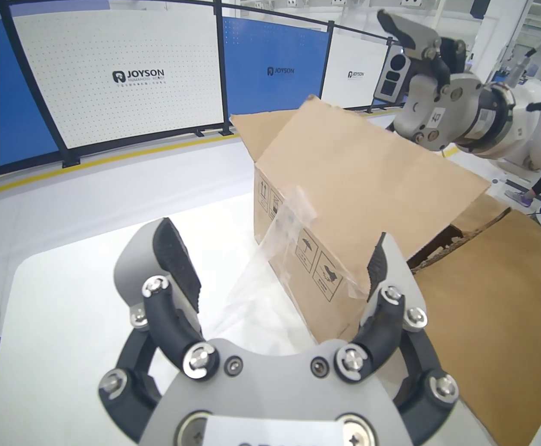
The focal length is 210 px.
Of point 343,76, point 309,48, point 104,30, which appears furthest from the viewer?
point 343,76

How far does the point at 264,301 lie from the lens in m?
0.319

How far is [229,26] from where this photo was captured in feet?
6.003

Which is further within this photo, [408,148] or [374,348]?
[408,148]

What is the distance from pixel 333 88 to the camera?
9.811 feet

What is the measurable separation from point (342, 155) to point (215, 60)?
2.361 meters

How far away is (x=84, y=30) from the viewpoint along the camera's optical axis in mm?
1313

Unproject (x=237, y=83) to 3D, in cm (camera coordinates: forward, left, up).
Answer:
(218.7, 36.1, 151.6)

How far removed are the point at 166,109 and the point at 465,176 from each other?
238.9 centimetres

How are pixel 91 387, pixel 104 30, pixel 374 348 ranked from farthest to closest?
pixel 104 30 > pixel 91 387 > pixel 374 348

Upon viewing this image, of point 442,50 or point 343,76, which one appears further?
point 343,76

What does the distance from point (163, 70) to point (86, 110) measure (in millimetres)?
722

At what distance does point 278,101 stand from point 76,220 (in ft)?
8.039

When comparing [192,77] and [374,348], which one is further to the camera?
[192,77]

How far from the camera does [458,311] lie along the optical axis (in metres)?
0.148

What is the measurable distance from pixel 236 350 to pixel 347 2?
6.936 metres

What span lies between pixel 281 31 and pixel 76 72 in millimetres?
1948

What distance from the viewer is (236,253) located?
15.02 inches

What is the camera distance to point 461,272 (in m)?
0.175

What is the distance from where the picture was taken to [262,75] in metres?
2.287

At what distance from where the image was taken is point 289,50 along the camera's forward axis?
89.59 inches

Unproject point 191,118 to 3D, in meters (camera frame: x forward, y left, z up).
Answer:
(2.136, 0.835, 1.093)

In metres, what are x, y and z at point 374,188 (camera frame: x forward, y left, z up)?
(0.193, -0.099, 0.033)
